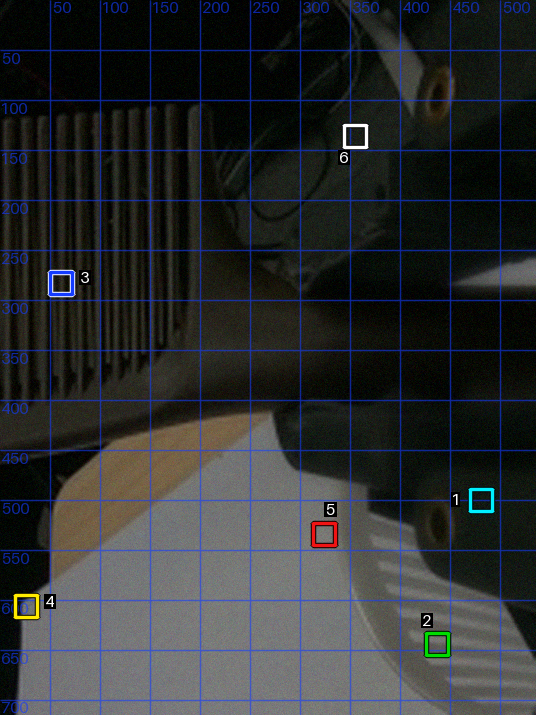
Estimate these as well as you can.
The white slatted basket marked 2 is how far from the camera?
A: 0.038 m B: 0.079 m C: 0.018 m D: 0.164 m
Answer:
D
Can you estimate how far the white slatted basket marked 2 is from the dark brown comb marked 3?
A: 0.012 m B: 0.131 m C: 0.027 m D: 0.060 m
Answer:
B
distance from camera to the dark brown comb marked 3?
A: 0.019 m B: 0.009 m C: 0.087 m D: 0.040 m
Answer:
C
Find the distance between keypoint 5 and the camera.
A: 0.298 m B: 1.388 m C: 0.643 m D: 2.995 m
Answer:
A
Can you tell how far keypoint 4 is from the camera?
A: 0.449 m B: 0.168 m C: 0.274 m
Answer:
A
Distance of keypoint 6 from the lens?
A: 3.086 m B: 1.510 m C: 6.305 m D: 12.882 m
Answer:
B
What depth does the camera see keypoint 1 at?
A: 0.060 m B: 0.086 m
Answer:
A
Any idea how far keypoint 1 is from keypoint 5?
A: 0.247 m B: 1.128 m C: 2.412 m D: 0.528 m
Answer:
A
